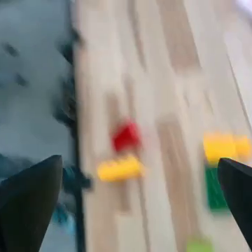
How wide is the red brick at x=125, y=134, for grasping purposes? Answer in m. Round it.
The real-world width of the red brick at x=125, y=134 is close to 0.05 m.
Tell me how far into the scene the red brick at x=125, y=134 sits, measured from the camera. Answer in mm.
Relative to the camera, the red brick at x=125, y=134 sits at a depth of 374 mm.
